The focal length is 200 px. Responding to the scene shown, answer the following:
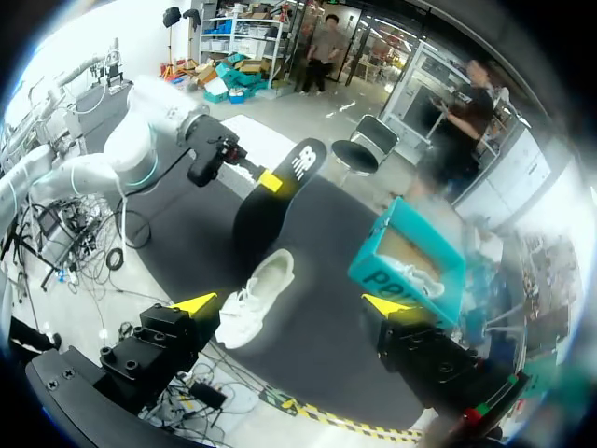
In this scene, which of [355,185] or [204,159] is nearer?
[204,159]

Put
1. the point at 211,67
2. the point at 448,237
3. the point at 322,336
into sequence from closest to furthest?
the point at 322,336, the point at 448,237, the point at 211,67

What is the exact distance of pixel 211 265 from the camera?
1.712 ft

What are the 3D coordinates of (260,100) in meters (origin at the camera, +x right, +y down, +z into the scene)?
(-0.516, -2.048, 2.708)

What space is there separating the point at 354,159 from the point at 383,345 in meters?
1.387

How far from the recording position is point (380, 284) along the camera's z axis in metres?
0.518

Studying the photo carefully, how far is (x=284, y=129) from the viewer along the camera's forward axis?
2.318 meters

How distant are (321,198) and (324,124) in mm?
2342

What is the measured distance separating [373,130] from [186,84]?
11.581 feet

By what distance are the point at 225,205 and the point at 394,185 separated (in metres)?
2.158

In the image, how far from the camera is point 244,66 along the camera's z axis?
2.365m

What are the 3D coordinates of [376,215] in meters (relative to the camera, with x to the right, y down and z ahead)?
(0.343, -0.046, 0.755)

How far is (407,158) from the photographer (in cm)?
237.3

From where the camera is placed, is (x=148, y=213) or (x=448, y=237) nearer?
(x=148, y=213)

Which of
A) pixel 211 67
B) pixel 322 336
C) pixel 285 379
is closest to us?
pixel 285 379

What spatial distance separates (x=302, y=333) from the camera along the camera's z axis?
0.476m

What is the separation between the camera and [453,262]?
580 millimetres

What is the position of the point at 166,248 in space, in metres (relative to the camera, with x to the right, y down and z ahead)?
(-0.385, 0.068, 0.512)

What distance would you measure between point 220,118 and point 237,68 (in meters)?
1.149

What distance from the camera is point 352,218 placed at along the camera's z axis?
717mm

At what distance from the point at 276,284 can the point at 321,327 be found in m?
0.188

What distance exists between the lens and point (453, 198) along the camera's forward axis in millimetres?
2226

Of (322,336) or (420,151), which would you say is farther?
(420,151)
